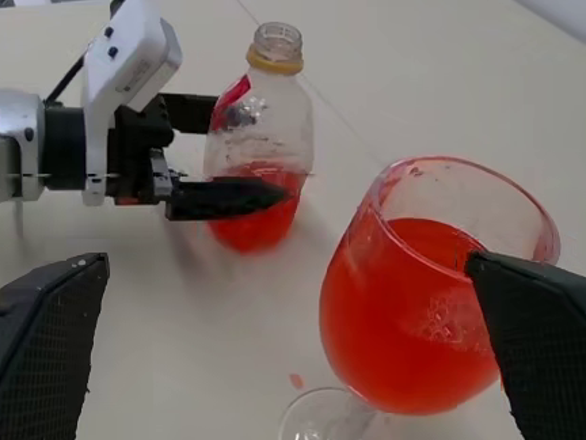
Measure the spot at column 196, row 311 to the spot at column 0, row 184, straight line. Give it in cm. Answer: 13.5
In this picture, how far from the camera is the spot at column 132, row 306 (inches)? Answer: 12.6
